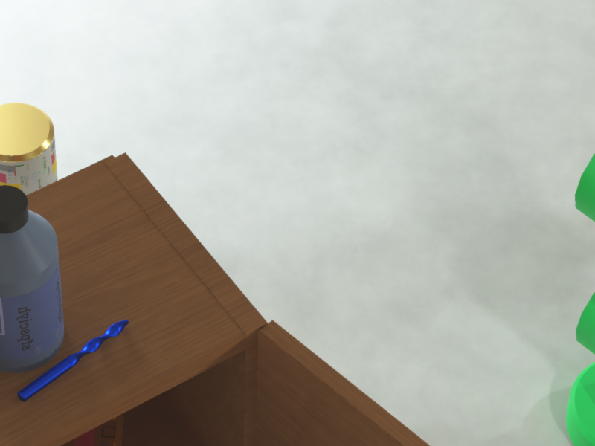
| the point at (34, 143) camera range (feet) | 7 |
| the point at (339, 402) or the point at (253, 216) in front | point at (339, 402) |
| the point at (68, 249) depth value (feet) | 6 |
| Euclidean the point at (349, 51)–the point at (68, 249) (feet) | 3 |
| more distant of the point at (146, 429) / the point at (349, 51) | point at (349, 51) |
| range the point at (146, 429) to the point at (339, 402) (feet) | 1 |
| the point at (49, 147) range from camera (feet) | 7 |
